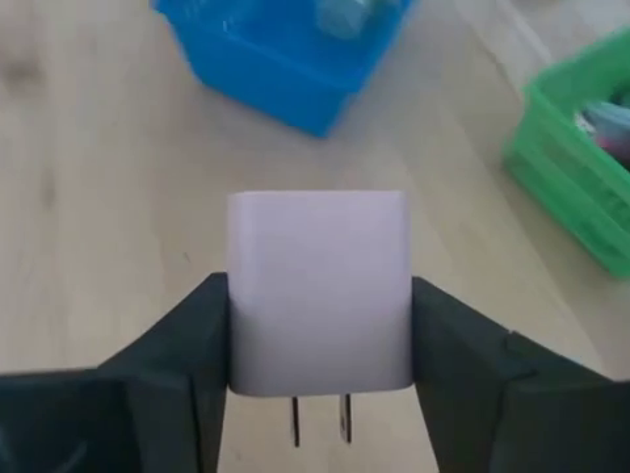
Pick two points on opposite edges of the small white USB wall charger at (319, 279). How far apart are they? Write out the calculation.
Real size ~ 4.4 cm
Edge pixels: (317, 191), (322, 394)
Size in pixels = sqrt((322 - 317)**2 + (394 - 191)**2) = 203 px
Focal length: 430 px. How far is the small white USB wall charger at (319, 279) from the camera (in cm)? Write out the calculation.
Distance = focal length * real size / size in pixels = 430 * 4.4 / 203 = 9.3 cm
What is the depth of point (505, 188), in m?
0.240
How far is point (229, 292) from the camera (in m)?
0.096
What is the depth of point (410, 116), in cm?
26.0
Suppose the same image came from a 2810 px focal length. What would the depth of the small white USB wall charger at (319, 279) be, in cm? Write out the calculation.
Distance = focal length * real size / size in pixels = 2810 * 4.4 / 203 = 60.9 cm
